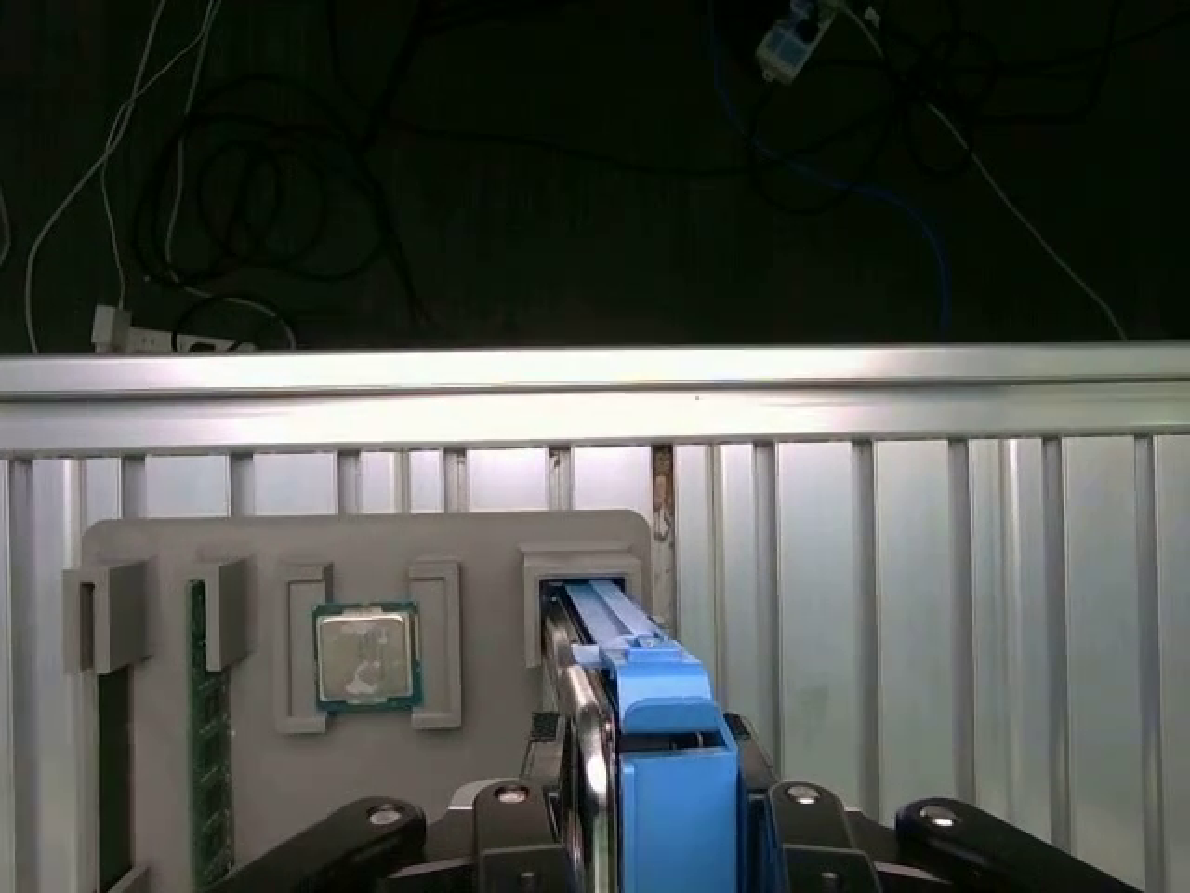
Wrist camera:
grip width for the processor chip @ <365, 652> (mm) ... 34
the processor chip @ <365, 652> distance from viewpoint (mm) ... 256
